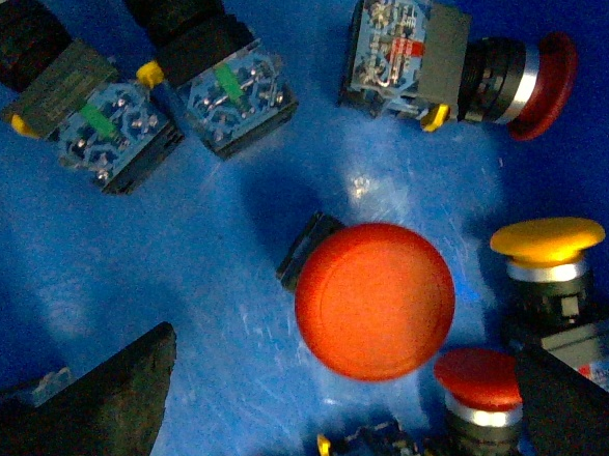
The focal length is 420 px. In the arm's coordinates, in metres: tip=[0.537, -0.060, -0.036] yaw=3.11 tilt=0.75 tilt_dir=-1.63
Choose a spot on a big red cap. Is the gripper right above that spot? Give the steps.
Big red cap: at (375, 301)
Where the gripper would land: (343, 342)
Error right in the image ≈ 0.007 m
Error up in the image ≈ 0.009 m
Image right, in the arm's axes = (cos(yaw), sin(yaw)) = (cos(3.11), sin(3.11)) = (-1.000, 0.032)
Image up, in the arm's axes = (-sin(yaw), cos(yaw)) = (-0.032, -1.000)
Move = error right × image right + error up × image up = 0.007 × (-1.000, 0.032) + 0.009 × (-0.032, -1.000) = (-0.007, -0.009) m
Target = tip + move = (0.537, -0.060) + (-0.007, -0.009) = (0.530, -0.069) m
Distance to move = √((-0.007)² + (-0.009)²) = 0.011 m
Lined up (within 0.02 m)? 0.011 < 0.02, so yes
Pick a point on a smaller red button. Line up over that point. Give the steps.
Smaller red button: at (477, 377)
Where the gripper would land: (343, 342)
Error right in the image ≈ 0.057 m
Error up in the image ≈ -0.010 m
Image right, in the arm's axes = (cos(yaw), sin(yaw)) = (cos(3.11), sin(3.11)) = (-1.000, 0.032)
Image up, in the arm's axes = (-sin(yaw), cos(yaw)) = (-0.032, -1.000)
Move = error right × image right + error up × image up = 0.057 × (-1.000, 0.032) + (-0.010) × (-0.032, -1.000) = (-0.057, 0.012) m
Target = tip + move = (0.537, -0.060) + (-0.057, 0.012) = (0.480, -0.048) m
Distance to move = √((-0.057)² + 0.012²) = 0.058 m
Lined up already (within 0.02 m)? 0.058 ≥ 0.02, so no
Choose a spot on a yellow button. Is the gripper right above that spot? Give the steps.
Yellow button: at (549, 241)
Where the gripper would land: (343, 342)
Error right in the image ≈ 0.078 m
Error up in the image ≈ 0.037 m
Image right, in the arm's axes = (cos(yaw), sin(yaw)) = (cos(3.11), sin(3.11)) = (-1.000, 0.032)
Image up, in the arm's axes = (-sin(yaw), cos(yaw)) = (-0.032, -1.000)
Move = error right × image right + error up × image up = 0.078 × (-1.000, 0.032) + 0.037 × (-0.032, -1.000) = (-0.079, -0.035) m
Target = tip + move = (0.537, -0.060) + (-0.079, -0.035) = (0.458, -0.095) m
Distance to move = √((-0.079)² + (-0.035)²) = 0.086 m
Lined up (within 0.02 m)? 0.086 ≥ 0.02, so no
